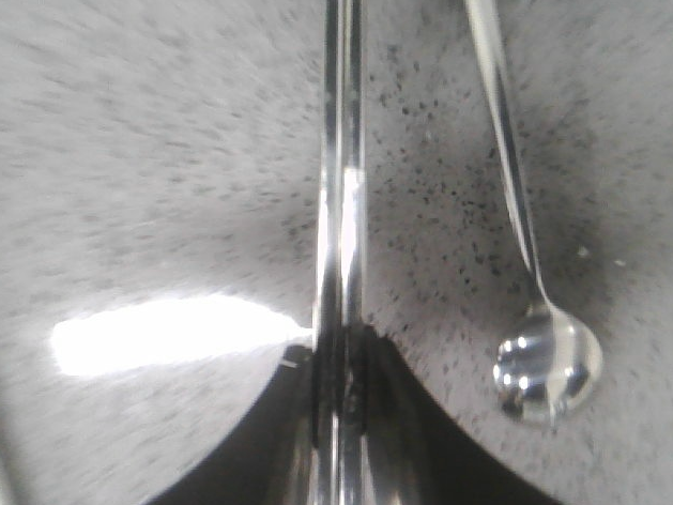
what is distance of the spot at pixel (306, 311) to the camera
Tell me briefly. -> 17.8 cm from the camera.
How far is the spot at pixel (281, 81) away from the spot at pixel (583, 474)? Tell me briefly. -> roughly 16.8 cm
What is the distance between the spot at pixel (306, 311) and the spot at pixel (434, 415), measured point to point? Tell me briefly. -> It comes to 9.8 cm.
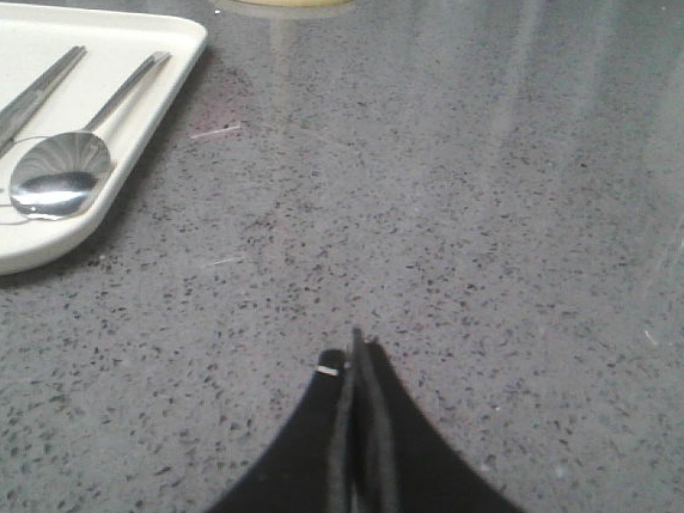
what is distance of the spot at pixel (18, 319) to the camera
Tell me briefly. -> 18.7 cm from the camera.
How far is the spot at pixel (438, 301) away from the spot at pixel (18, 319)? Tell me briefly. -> roughly 13.6 cm
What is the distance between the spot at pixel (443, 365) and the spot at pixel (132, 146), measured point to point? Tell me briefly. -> It comes to 15.9 cm.
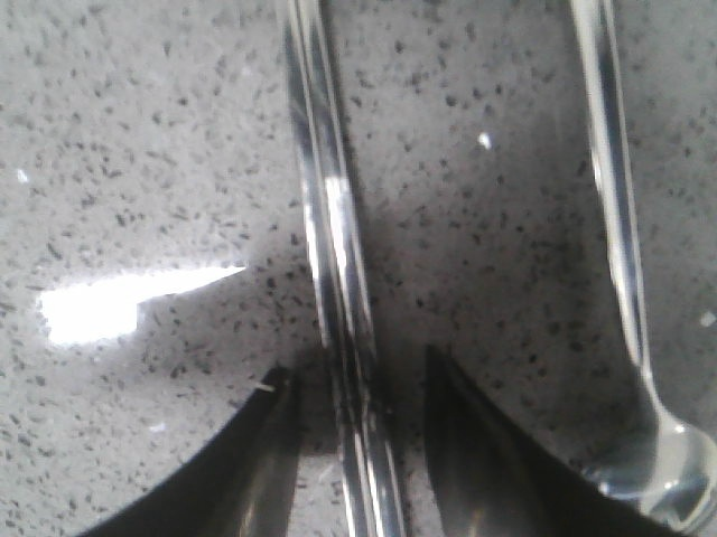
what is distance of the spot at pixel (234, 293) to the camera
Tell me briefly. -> 11.9 cm from the camera.
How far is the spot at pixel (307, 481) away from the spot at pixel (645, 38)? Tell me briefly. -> roughly 11.8 cm
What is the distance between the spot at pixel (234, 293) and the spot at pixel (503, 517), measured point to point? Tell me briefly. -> It comes to 7.2 cm.
